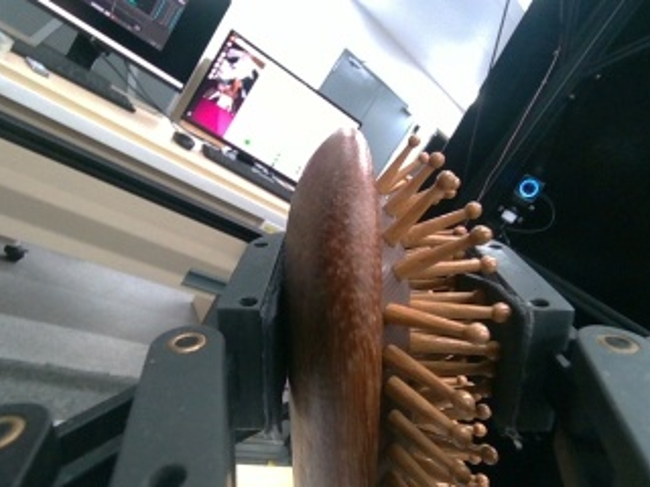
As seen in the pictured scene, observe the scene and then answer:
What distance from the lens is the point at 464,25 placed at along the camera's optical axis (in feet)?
14.425

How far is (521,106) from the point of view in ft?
4.452

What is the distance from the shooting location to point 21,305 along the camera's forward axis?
1469 millimetres

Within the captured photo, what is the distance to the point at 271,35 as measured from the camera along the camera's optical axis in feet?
13.758

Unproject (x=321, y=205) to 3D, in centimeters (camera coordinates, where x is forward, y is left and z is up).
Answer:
(8.2, 0.1, 0.7)

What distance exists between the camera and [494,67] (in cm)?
126.4

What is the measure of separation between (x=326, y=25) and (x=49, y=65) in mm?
3642

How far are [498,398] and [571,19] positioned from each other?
1566 mm

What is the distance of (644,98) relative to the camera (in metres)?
1.230

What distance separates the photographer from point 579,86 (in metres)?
1.357

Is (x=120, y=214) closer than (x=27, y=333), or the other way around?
(x=120, y=214)

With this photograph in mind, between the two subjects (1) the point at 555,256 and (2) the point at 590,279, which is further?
(1) the point at 555,256

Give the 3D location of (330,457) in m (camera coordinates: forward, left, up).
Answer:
(0.075, -0.001, -0.037)

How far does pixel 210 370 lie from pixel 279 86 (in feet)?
5.594

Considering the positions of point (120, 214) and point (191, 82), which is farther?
point (191, 82)

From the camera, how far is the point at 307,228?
83 mm

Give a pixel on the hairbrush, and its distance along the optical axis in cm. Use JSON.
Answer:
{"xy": [336, 335], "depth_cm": 7.5}

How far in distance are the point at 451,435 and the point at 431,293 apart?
1.12 inches
